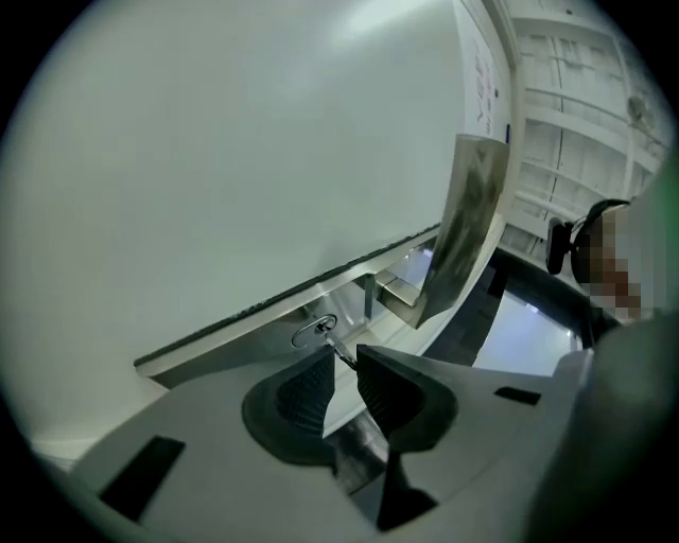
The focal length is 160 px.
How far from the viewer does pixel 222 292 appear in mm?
70

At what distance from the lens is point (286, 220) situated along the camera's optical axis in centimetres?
7.6

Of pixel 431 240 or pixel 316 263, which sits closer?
pixel 316 263

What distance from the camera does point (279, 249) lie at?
0.08 metres

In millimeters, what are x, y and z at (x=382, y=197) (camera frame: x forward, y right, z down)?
(107, 29, -53)

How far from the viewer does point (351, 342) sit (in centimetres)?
15.3

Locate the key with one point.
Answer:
(343, 354)

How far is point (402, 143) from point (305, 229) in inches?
3.80

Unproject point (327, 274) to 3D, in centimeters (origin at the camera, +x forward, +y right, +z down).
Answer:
(10.8, -1.0, 0.2)

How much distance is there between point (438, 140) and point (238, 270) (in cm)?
19.8

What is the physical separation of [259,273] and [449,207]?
101 mm

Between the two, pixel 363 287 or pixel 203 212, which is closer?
pixel 203 212

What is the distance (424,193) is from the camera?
0.14m

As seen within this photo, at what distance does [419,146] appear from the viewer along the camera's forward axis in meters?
0.10

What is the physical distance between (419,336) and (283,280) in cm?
21.3

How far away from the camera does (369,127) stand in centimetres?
7.6

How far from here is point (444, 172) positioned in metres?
0.14

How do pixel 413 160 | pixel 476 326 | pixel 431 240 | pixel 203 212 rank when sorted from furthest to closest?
pixel 476 326, pixel 431 240, pixel 413 160, pixel 203 212
